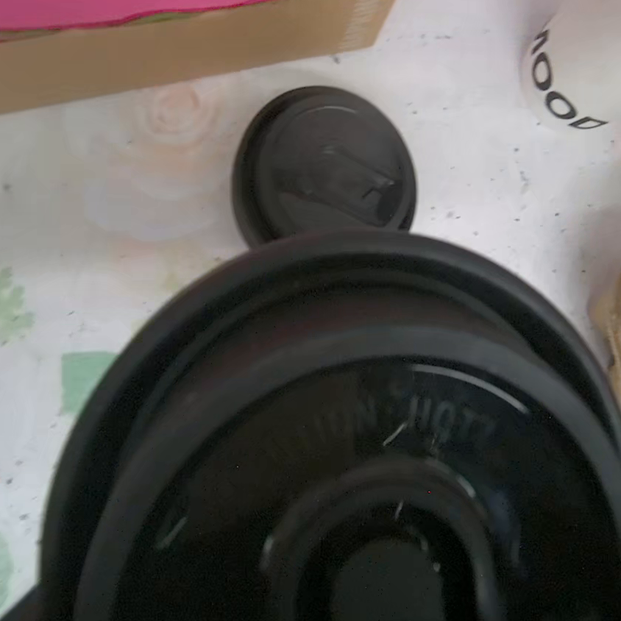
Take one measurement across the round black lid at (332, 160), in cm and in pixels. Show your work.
Physical size ≈ 8.1 cm
Endpoints: (233, 171), (409, 152)
Apparent size = √((409 − 233)² + (171 − 152)²) = 177 px
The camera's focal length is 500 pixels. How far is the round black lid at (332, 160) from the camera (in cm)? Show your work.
Depth = focal length × physical size ÷ apparent size = 500 × 8.1 ÷ 177 = 22.9 cm
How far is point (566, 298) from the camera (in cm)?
29.8
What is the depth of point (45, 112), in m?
0.23
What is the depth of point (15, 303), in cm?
21.7
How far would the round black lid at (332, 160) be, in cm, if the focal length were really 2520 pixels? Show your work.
Depth = focal length × physical size ÷ apparent size = 2520 × 8.1 ÷ 177 = 115.3 cm
